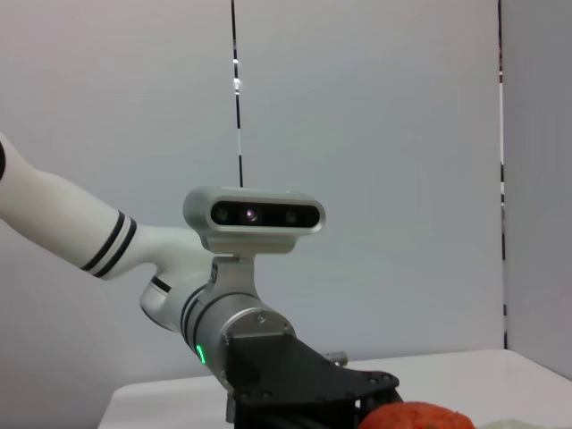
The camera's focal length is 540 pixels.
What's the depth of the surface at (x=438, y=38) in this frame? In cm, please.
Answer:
Maybe 83.5 centimeters.
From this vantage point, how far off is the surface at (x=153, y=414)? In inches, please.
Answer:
About 26.1 inches from the camera.
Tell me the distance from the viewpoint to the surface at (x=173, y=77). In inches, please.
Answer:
Around 31.2 inches.
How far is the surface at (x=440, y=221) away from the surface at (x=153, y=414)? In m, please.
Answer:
About 0.500 meters, straight-line.
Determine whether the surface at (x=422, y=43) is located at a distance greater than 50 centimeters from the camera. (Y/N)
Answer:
Y
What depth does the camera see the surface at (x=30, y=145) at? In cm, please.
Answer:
That's 77.0 centimeters.
